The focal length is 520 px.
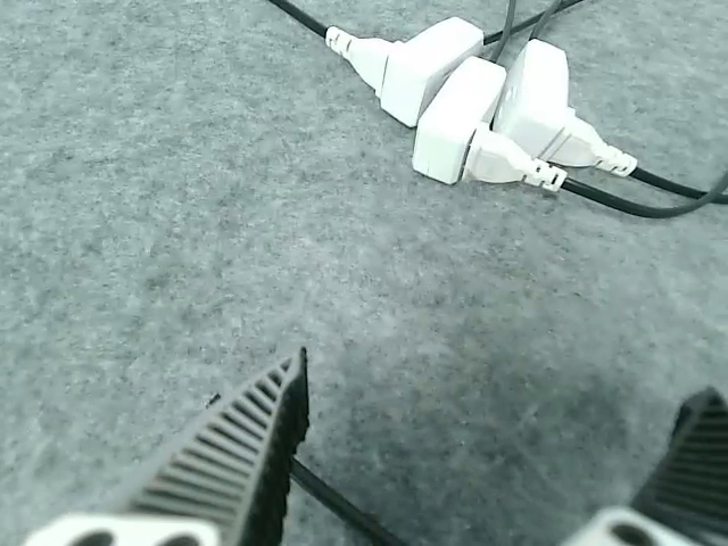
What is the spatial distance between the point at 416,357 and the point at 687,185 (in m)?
0.11

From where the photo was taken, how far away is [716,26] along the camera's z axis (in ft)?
0.65

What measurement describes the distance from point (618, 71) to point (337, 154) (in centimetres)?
10.8

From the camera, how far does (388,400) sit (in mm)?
149

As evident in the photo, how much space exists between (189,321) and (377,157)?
0.08 metres

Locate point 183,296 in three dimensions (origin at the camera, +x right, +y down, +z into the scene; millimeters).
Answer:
(-50, 7, 153)

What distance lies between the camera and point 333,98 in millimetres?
182

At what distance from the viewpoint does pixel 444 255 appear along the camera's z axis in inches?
6.46

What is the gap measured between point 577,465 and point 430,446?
0.04m

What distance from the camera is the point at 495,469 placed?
14.6 cm

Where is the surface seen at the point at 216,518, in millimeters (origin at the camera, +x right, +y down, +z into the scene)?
(-20, 37, 78)

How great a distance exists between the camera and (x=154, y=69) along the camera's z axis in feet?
0.59

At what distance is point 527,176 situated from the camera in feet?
0.55

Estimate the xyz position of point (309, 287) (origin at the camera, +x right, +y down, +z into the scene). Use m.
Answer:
(-0.013, 0.004, 0.157)

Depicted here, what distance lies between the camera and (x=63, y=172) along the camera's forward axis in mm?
162

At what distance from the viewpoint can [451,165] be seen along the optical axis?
6.53 inches

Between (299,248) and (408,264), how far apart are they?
0.114 feet

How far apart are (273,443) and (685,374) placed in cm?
13.4
